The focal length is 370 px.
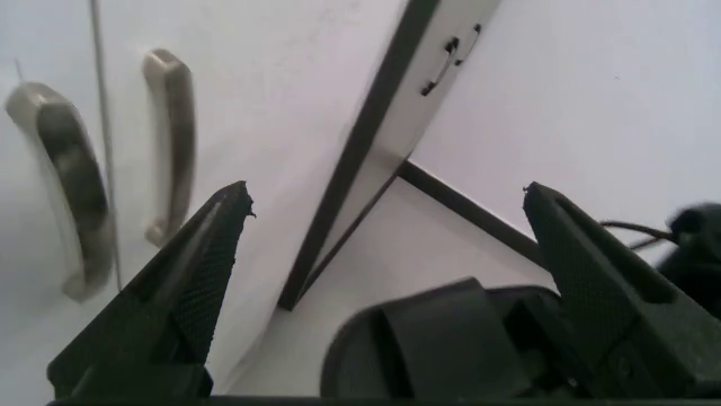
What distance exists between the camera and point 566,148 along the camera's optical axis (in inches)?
48.70

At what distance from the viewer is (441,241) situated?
1.352 m

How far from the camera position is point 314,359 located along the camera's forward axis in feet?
3.018

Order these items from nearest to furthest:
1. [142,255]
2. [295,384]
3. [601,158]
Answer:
[142,255]
[295,384]
[601,158]

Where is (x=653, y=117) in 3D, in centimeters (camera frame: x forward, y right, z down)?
(110.9, 92.6, -27.5)

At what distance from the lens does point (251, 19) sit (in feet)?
0.967

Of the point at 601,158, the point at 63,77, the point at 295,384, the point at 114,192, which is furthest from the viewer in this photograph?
the point at 601,158

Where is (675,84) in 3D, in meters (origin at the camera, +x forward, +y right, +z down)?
(1.056, 0.947, -0.362)

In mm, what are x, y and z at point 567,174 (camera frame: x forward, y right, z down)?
(1270, 744, -114)

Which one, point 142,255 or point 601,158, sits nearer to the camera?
point 142,255

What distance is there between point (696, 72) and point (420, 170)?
85.8 centimetres

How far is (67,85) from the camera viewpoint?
187 millimetres

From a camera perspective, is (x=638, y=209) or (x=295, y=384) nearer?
(x=295, y=384)

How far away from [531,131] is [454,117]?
26.7cm

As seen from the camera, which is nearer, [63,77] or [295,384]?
[63,77]

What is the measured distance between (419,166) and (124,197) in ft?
3.976

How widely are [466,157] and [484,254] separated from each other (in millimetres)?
393

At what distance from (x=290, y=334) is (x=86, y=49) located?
86.9cm

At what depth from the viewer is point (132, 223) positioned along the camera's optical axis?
0.880 ft

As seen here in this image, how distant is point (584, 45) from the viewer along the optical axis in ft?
3.597

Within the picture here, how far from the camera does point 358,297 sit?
108.1cm

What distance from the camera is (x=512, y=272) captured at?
1.399 metres

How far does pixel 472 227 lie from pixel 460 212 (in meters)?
0.114
